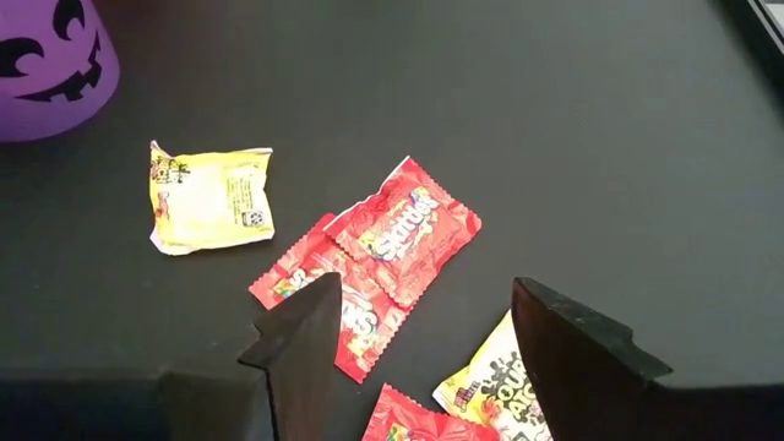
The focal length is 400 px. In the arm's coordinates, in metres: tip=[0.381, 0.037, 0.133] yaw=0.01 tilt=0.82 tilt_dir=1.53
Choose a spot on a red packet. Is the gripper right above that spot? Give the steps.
Red packet: at (404, 230)
Going straight down, the gripper lands at: (400, 358)
Error right in the picture ≈ 0.002 m
Error up in the picture ≈ 0.077 m
Picture right, in the arm's axes = (cos(yaw), sin(yaw)) = (cos(0.01), sin(0.01)) = (1.000, 0.010)
Picture up, in the arm's axes = (-sin(yaw), cos(yaw)) = (-0.010, 1.000)
Move = error right × picture right + error up × picture up = 0.002 × (1.000, 0.010) + 0.077 × (-0.010, 1.000) = (0.001, 0.077) m
New position = tip + move = (0.381, 0.037) + (0.001, 0.077) = (0.382, 0.114) m
Distance to move = √(0.001² + 0.077²) = 0.077 m
Lined up (within 0.02 m)? 0.077 ≥ 0.02, so no
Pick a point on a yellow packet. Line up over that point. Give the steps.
Yellow packet: at (208, 197)
Going straight down, the gripper lands at: (400, 358)
Error right in the picture ≈ -0.120 m
Error up in the picture ≈ 0.089 m
Picture right, in the arm's axes = (cos(yaw), sin(yaw)) = (cos(0.01), sin(0.01)) = (1.000, 0.010)
Picture up, in the arm's axes = (-sin(yaw), cos(yaw)) = (-0.010, 1.000)
Move = error right × picture right + error up × picture up = -0.120 × (1.000, 0.010) + 0.089 × (-0.010, 1.000) = (-0.121, 0.088) m
New position = tip + move = (0.381, 0.037) + (-0.121, 0.088) = (0.260, 0.125) m
Distance to move = √((-0.121)² + 0.088²) = 0.150 m
Lined up to begin with (within 0.02 m)? 0.150 ≥ 0.02, so no
